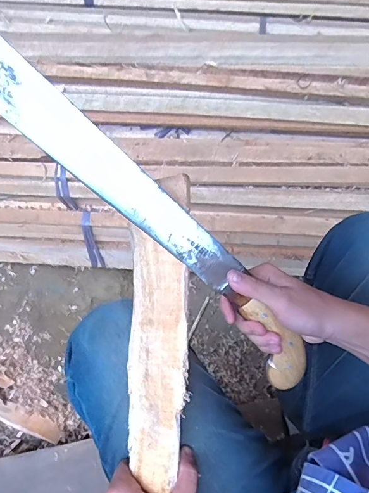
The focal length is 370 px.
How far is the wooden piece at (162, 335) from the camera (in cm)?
34.8
